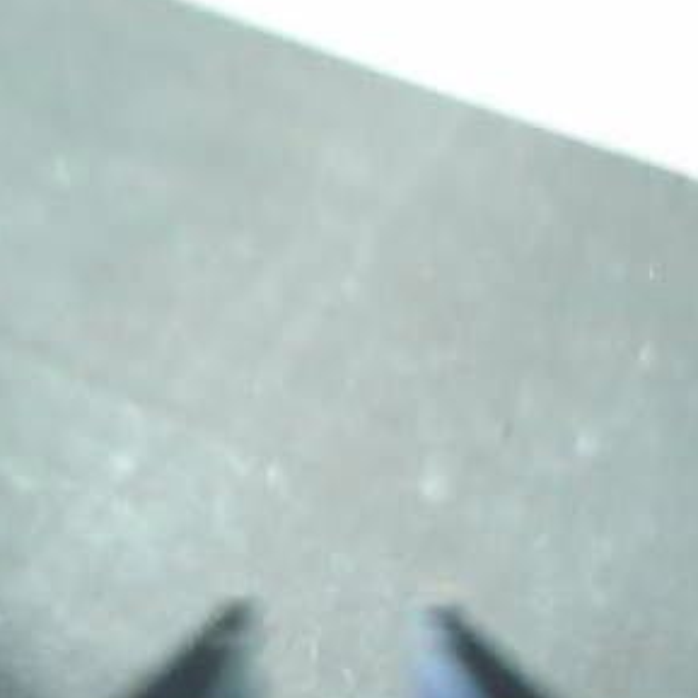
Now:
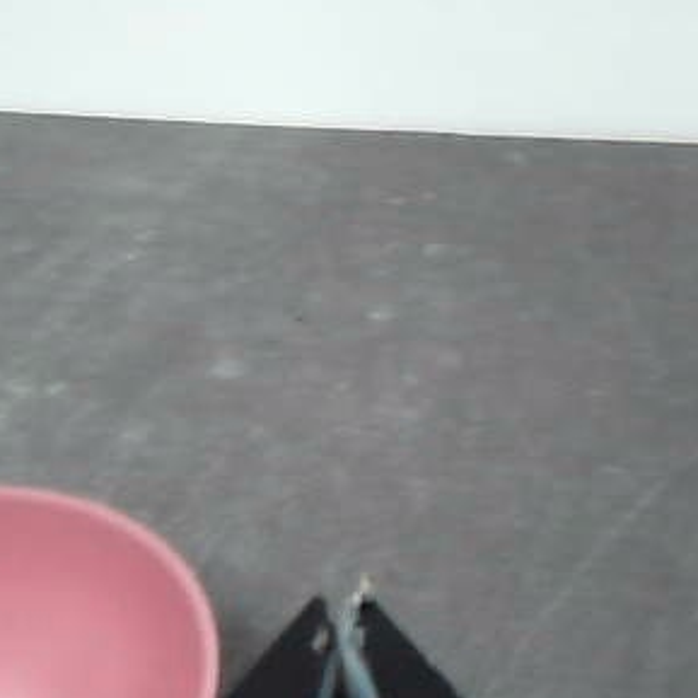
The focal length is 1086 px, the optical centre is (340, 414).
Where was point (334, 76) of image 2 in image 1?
[582, 79]
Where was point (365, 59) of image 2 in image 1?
[621, 73]
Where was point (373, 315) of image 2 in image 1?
[580, 443]
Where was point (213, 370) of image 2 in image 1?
[422, 486]
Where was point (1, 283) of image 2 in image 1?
[224, 300]
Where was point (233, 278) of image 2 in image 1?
[447, 351]
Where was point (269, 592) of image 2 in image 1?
out of view
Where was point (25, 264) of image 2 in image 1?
[247, 275]
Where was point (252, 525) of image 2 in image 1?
out of view
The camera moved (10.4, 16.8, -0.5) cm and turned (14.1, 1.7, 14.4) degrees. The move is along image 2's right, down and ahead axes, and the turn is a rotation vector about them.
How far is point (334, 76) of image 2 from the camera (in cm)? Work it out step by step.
Match in image 1: (582, 79)
Lens distortion: small
Without the rotation = (582, 79) rotated by (-14.1, -1.7, -14.4) degrees = (484, 312)
Parallax in y = 312 - 76 = 236 px
Pixels from centre = 312 - 414 = -102 px
Depth = (focal length × move down - pixels from centre × move ahead) / parallax = (1086 × 16.8 - (-102) × (-0.5)) / 236 = (18244.8 - 51) / 236 = 18193.8 / 236 = 77.1 cm
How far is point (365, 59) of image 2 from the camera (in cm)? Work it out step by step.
Match in image 1: (621, 73)
Lens distortion: small
Without the rotation = (621, 73) rotated by (-14.1, -1.7, -14.4) degrees = (518, 298)
Parallax in y = 298 - 59 = 239 px
Pixels from centre = 298 - 414 = -116 px
Depth = (focal length × move down - pixels from centre × move ahead) / parallax = (1086 × 16.8 - (-116) × (-0.5)) / 239 = (18244.8 - 58) / 239 = 18186.8 / 239 = 76.1 cm
